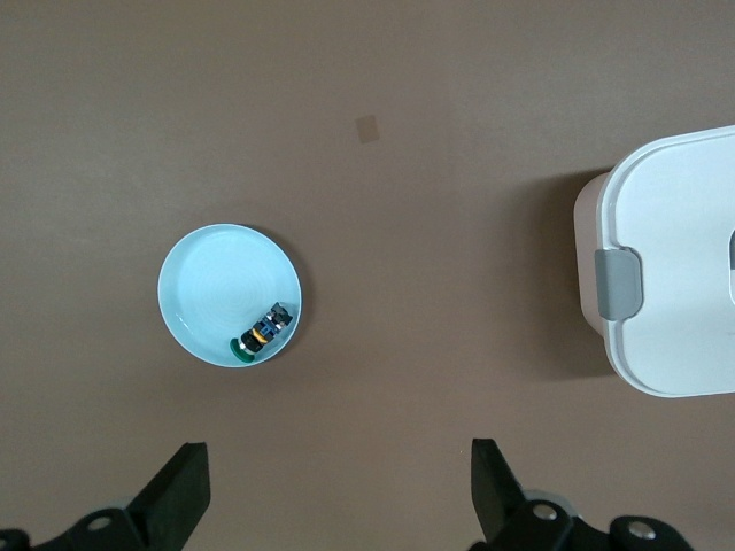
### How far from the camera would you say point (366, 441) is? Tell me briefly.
Close to 60.0 cm.

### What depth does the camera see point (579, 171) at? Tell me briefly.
52.2 cm, roughly.

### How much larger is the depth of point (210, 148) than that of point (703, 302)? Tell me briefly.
Roughly 15.6 cm.

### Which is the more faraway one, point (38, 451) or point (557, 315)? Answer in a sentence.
Point (38, 451) is further away.

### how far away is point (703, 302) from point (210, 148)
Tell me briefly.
Somewhere around 54.7 cm.

